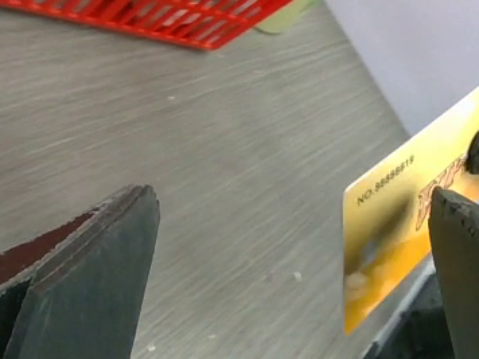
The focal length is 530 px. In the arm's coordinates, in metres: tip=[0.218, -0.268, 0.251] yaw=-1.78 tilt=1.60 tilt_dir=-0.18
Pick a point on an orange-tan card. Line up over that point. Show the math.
Orange-tan card: pixel (388, 202)
Going straight down, the gripper lands at: (292, 201)
Error right in the image ≈ 0.015 m
Error up in the image ≈ -0.004 m
Image right, in the arm's axes = (cos(yaw), sin(yaw)) = (cos(-1.78), sin(-1.78)) = (-0.208, -0.978)
Image up, in the arm's axes = (-sin(yaw), cos(yaw)) = (0.978, -0.208)
Move = error right × image right + error up × image up = 0.015 × (-0.208, -0.978) + (-0.004) × (0.978, -0.208) = (-0.007, -0.014) m
Goal = tip + move = (0.218, -0.268) + (-0.007, -0.014) = (0.211, -0.282) m
Distance to move = √((-0.007)² + (-0.014)²) = 0.016 m
Lined up already (within 0.02 m)? 0.016 < 0.02, so yes
